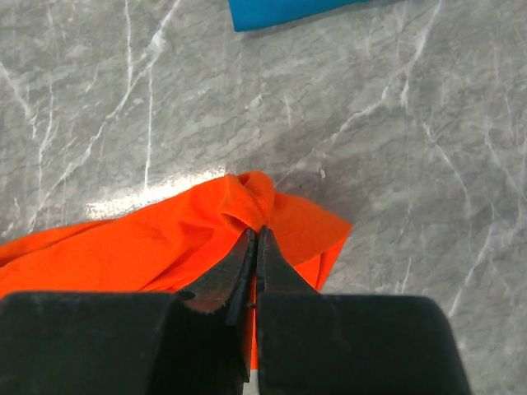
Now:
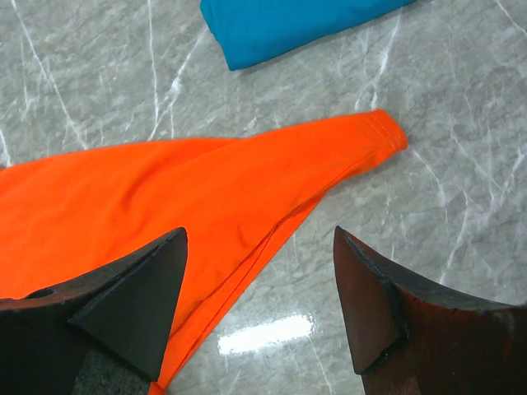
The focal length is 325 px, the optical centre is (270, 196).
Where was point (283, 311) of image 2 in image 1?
hidden
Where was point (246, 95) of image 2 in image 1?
[250, 64]
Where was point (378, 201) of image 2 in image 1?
[398, 207]
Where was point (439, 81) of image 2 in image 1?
[479, 77]
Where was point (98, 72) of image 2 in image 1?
[46, 7]
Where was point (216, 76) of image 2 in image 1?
[212, 35]
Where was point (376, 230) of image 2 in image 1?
[393, 240]
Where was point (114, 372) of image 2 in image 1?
on the gripper
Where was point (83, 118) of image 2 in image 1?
[23, 69]
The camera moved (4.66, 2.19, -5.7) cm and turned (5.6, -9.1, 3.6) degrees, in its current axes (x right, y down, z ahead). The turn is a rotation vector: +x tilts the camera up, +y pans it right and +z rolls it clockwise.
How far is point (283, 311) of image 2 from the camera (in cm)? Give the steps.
In image 1: hidden, so can't triangulate
Estimated depth: about 31.9 cm
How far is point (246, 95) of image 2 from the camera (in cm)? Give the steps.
In image 1: (250, 64)
Lens distortion: small
Corrected for the turn = (250, 64) rotated by (-5.6, 9.1, -3.6) degrees = (295, 99)
Parallax in x = 295 - 246 = 49 px
Pixels from centre = 295 - 270 = 25 px
Depth = (focal length * move right - pixels from centre * move ahead) / parallax = (325 * 4.66 - 25 * (-5.7)) / 49 = (1514.5 - (-142.5)) / 49 = 1657 / 49 = 33.8 cm
